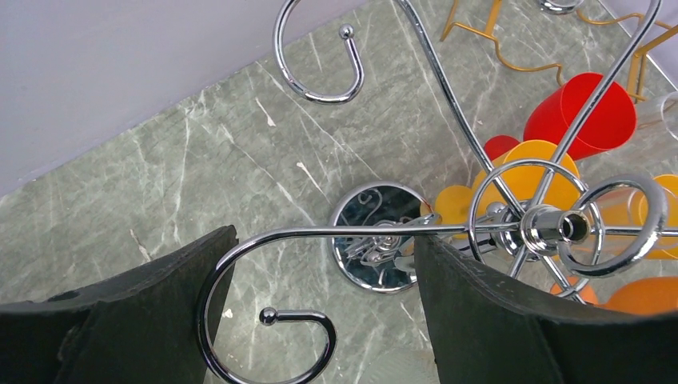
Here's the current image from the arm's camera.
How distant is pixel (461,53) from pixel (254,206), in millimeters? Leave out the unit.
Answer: 394
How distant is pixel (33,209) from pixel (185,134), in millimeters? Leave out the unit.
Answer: 197
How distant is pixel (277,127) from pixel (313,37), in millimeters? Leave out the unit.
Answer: 153
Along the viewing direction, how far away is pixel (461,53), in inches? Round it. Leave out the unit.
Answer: 21
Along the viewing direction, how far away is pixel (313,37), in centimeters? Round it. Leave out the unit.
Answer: 51
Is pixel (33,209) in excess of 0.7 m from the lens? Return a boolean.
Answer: False
